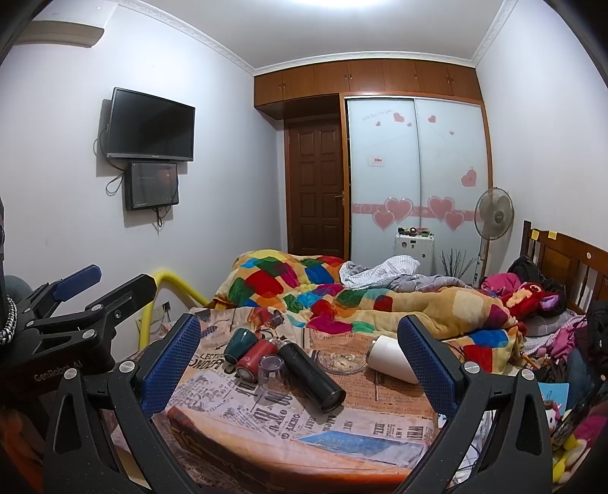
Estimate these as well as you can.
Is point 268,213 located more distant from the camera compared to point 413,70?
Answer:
Yes.
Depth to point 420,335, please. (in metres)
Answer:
Approximately 0.10m.
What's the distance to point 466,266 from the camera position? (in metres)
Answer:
Approximately 1.91m.
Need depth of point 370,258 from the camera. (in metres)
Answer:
Approximately 2.33m.
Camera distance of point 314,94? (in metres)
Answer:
Approximately 2.08m.
